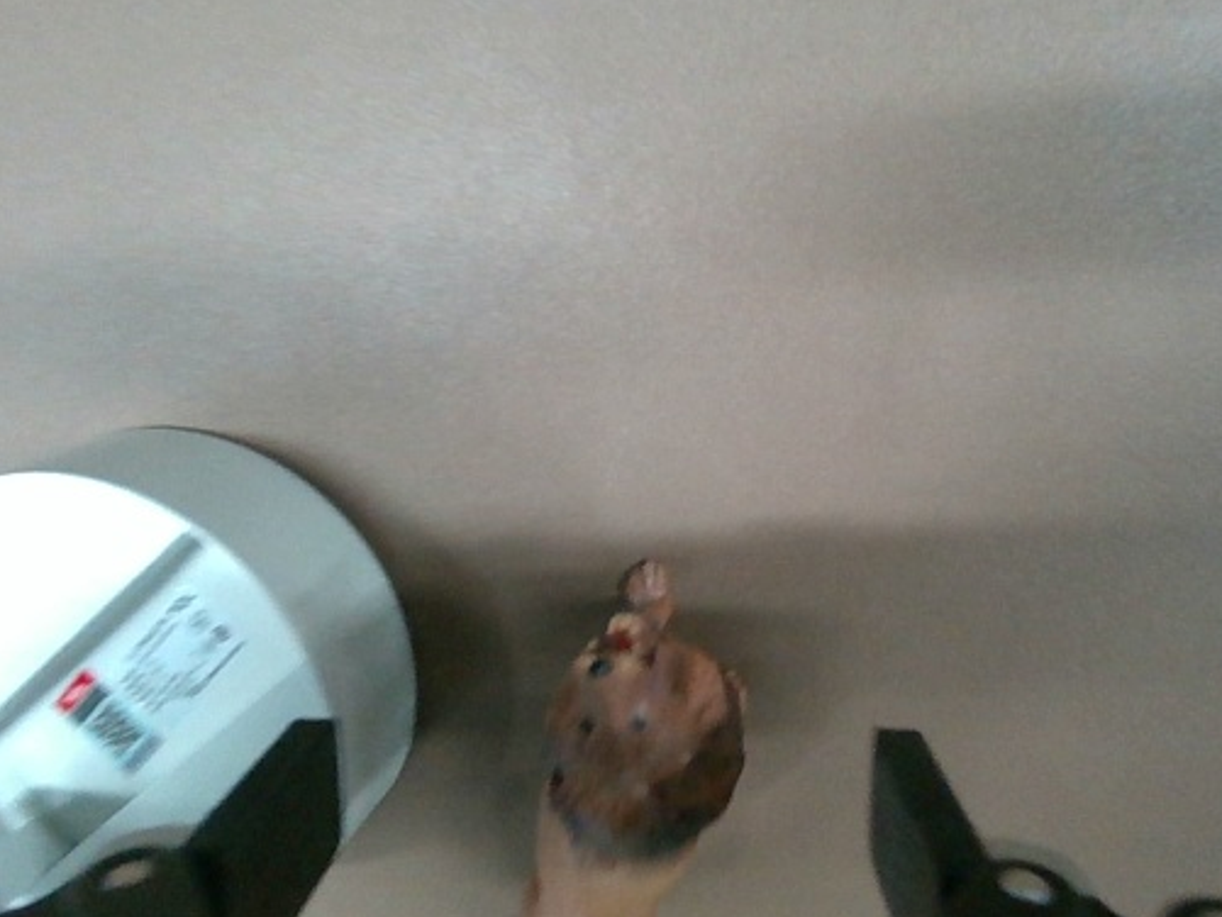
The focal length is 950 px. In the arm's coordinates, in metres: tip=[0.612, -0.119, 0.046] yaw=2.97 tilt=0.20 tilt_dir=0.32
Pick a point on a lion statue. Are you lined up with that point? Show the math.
Lion statue: pixel (642, 776)
Where the gripper would land: (606, 787)
Gap right in the image ≈ 0.010 m
Gap up in the image ≈ 0.013 m
Image right, in the arm's axes = (cos(yaw), sin(yaw)) = (cos(2.97), sin(2.97)) = (-0.985, 0.171)
Image up, in the arm's axes = (-sin(yaw), cos(yaw)) = (-0.171, -0.985)
Move = gap right × image right + gap up × image up = 0.010 × (-0.985, 0.171) + 0.013 × (-0.171, -0.985) = (-0.012, -0.011) m
Goal = tip + move = (0.612, -0.119) + (-0.012, -0.011) = (0.600, -0.130) m
Distance to move = √((-0.012)² + (-0.011)²) = 0.016 m
Lined up (within 0.02 m)? 0.016 < 0.02, so yes
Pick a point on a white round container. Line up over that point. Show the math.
White round container: pixel (247, 593)
Where the gripper would land: (606, 787)
Gap right in the image ≈ -0.078 m
Gap up in the image ≈ 0.026 m
Image right, in the arm's axes = (cos(yaw), sin(yaw)) = (cos(2.97), sin(2.97)) = (-0.985, 0.171)
Image up, in the arm's axes = (-sin(yaw), cos(yaw)) = (-0.171, -0.985)
Move = gap right × image right + gap up × image up = -0.078 × (-0.985, 0.171) + 0.026 × (-0.171, -0.985) = (0.072, -0.039) m
Goal = tip + move = (0.612, -0.119) + (0.072, -0.039) = (0.684, -0.158) m
Distance to move = √(0.072² + (-0.039)²) = 0.082 m
Lined up to begin with (within 0.02 m)? 0.082 ≥ 0.02, so no
